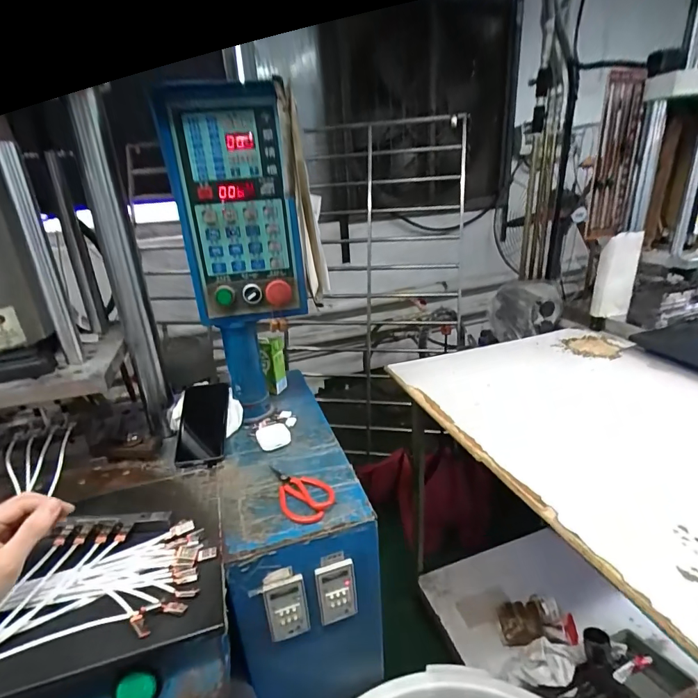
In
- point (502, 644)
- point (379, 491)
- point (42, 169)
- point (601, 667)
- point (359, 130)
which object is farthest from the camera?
point (359, 130)

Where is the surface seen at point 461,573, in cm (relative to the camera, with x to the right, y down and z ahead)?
(33.6, 67.2, 125.5)

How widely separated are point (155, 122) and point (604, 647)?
1.376 metres

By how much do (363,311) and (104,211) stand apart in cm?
212.9

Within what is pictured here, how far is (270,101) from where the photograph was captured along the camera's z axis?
56.1cm

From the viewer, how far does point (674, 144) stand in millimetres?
1020

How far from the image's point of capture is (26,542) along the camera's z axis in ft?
1.353

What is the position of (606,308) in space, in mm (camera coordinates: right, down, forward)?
(699, -110, 1140)

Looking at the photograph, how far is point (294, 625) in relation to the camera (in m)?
0.538

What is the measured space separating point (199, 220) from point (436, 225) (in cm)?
220.4

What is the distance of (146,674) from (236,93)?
72.8 centimetres

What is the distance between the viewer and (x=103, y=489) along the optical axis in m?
0.621

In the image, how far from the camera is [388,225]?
2.782 meters

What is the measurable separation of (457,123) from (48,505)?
5.435 ft

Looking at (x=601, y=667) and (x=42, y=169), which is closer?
(x=42, y=169)

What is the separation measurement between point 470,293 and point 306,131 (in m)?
1.353

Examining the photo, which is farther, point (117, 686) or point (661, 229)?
point (661, 229)

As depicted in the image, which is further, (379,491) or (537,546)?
(379,491)

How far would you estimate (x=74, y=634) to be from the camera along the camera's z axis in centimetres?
40.9

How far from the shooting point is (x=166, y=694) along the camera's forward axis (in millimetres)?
424

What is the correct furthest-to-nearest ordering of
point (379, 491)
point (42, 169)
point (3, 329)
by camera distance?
point (379, 491), point (42, 169), point (3, 329)

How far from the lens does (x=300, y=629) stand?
0.545 m

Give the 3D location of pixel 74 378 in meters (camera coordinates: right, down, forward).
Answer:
(-0.371, 0.040, 0.567)
